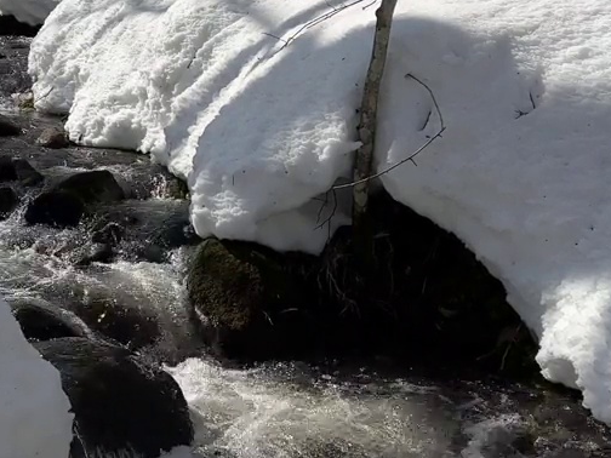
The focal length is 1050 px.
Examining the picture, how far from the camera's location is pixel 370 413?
18.3 feet

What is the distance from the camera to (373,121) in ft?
20.6

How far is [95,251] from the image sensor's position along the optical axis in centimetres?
718

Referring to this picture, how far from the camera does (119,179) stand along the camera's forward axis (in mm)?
8267

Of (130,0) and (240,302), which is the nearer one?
(240,302)

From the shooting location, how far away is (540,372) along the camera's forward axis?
581cm

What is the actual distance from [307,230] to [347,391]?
3.78 feet

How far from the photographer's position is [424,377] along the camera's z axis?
19.5 ft

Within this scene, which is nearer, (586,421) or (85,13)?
(586,421)

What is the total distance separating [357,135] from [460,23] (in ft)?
3.18

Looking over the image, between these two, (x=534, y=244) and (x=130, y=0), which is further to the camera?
(x=130, y=0)

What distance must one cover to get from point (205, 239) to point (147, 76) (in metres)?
2.52

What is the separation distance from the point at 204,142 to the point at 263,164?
0.76 meters

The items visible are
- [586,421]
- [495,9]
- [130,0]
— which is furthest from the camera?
[130,0]

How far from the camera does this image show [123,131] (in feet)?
29.7

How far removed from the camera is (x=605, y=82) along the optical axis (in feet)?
20.1

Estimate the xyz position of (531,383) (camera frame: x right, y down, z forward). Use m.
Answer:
(1.17, 0.81, 5.80)

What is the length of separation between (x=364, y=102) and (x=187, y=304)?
1658mm

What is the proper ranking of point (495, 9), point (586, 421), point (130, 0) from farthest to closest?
point (130, 0) > point (495, 9) > point (586, 421)

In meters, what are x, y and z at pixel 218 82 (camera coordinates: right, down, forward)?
(-0.67, -1.13, 8.12)

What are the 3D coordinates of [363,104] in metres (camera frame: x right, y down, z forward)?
(0.33, -0.73, 6.28)

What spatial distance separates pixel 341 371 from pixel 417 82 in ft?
5.81

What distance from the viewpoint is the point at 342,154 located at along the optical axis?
629 cm
